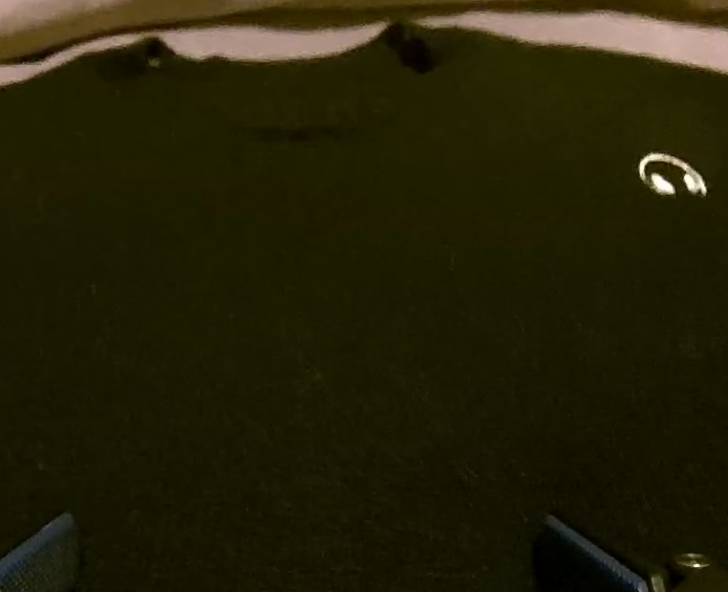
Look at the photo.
Which is closer: the spot at pixel (723,219), the spot at pixel (107,331)?
=> spot at pixel (107,331)
Please determine how far apart the spot at pixel (267,70) and the spot at pixel (723,219) are. Measure in cm. Number only.
=> 23.4
What distance separates the spot at pixel (255,147) from the camera? Measure in cm. Number only.
=> 28.6
The spot at pixel (367,454) further away than the spot at pixel (267,70)? (yes/no)
=> no
The spot at pixel (319,309): how much farther than the spot at pixel (7,562)? Measure in cm. Number only.
=> 10.8
